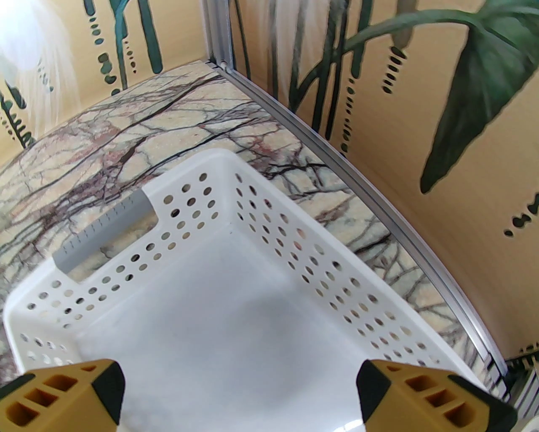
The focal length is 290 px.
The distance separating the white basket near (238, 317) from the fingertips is 0.12 metres.
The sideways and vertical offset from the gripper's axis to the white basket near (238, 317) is 0.01 metres left and 0.08 metres down.
